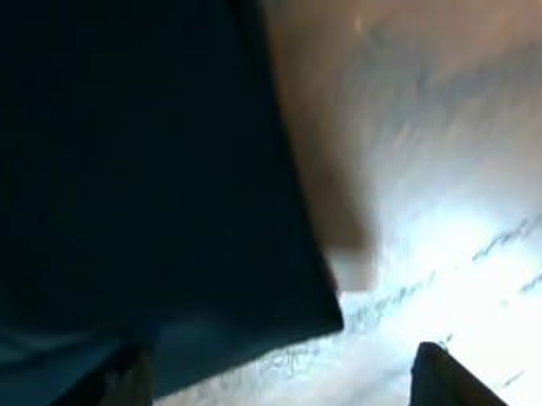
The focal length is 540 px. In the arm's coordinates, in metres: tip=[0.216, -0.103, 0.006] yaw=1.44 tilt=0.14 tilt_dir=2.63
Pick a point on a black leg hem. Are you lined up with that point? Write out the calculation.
Black leg hem: at (7, 142)
Spot straight below the gripper: (277, 326)
Gap right in the image ≈ -0.050 m
Gap up in the image ≈ 0.040 m
Image right, in the arm's axes = (cos(yaw), sin(yaw)) = (cos(1.44), sin(1.44)) = (0.130, 0.991)
Image up, in the arm's axes = (-sin(yaw), cos(yaw)) = (-0.991, 0.130)
Move = gap right × image right + gap up × image up = -0.050 × (0.130, 0.991) + 0.040 × (-0.991, 0.130) = (-0.046, -0.044) m
Target = tip + move = (0.216, -0.103) + (-0.046, -0.044) = (0.170, -0.147) m
Distance to move = √((-0.046)² + (-0.044)²) = 0.064 m
Lined up (within 0.02 m)? 0.064 ≥ 0.02, so no
